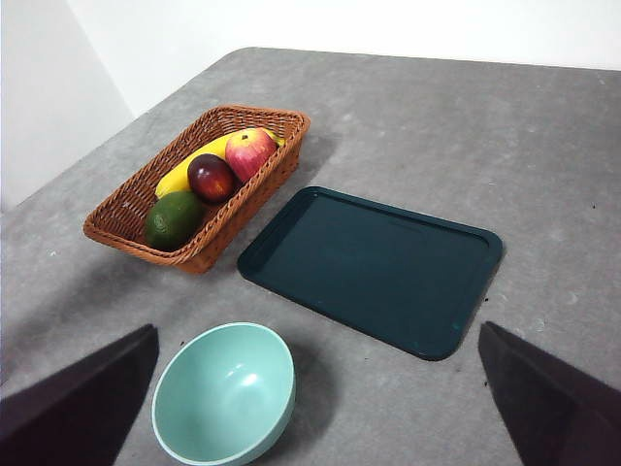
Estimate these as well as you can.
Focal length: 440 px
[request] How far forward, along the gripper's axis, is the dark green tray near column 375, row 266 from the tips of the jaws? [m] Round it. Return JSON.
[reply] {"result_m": 0.33}
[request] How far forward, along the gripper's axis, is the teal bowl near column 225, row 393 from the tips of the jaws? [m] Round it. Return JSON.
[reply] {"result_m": 0.21}
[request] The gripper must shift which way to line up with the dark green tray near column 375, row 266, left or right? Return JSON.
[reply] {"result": "right"}
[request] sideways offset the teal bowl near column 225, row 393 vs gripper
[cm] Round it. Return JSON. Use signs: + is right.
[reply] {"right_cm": -8}
